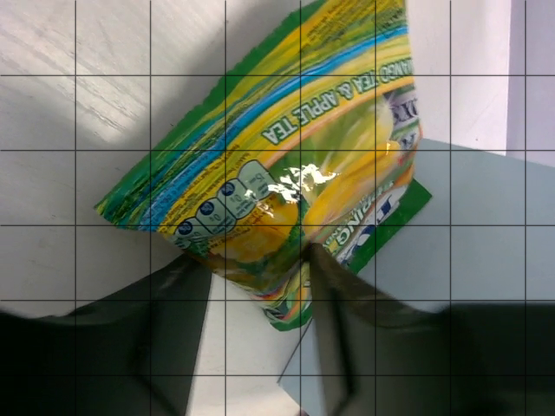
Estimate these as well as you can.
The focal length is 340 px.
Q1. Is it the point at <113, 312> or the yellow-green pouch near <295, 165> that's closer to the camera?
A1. point at <113, 312>

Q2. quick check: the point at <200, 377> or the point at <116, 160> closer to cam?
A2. point at <116, 160>

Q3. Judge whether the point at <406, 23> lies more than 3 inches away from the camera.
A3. yes

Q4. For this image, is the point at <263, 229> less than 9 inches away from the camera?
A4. yes

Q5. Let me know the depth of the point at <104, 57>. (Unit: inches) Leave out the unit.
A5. 3.8

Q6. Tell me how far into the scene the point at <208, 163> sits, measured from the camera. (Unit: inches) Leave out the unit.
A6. 4.0

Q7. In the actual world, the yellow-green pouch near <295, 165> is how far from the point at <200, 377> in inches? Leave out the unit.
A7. 5.3

